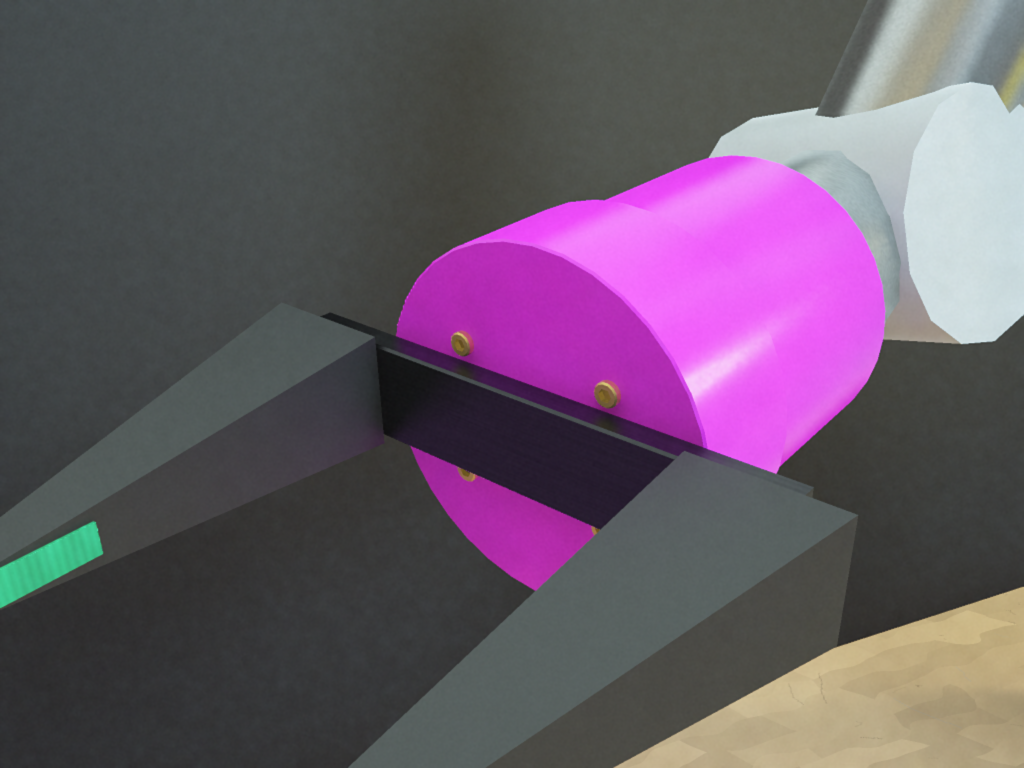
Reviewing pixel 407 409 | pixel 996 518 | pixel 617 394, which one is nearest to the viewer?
pixel 617 394

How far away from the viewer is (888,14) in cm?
27.8

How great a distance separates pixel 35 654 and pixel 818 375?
32.8 centimetres

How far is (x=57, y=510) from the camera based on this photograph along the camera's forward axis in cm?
16.8

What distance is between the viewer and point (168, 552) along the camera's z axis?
423mm

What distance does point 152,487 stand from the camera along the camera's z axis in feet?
0.578

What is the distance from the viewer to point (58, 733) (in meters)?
0.406

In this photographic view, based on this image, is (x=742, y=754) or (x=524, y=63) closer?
(x=742, y=754)

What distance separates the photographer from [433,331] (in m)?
0.205

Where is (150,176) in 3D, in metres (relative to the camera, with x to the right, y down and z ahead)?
(-0.142, -0.081, 0.407)

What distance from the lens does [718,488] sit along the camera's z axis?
158mm

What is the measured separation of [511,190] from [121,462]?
1.129ft

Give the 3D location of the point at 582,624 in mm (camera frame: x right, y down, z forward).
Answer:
(9, 32, 137)

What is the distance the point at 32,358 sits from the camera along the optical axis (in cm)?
38.9

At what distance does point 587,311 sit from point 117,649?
1.038ft

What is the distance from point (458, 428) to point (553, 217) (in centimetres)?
4.4

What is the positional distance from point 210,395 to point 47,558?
0.142 feet

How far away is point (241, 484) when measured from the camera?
0.192m

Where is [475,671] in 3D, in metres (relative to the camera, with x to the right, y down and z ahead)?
(-0.005, 0.036, 0.132)

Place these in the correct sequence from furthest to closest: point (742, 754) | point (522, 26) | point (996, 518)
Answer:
point (996, 518)
point (522, 26)
point (742, 754)

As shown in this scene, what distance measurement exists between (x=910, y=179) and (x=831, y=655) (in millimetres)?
232

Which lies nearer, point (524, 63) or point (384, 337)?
point (384, 337)

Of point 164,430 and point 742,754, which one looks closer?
point 164,430
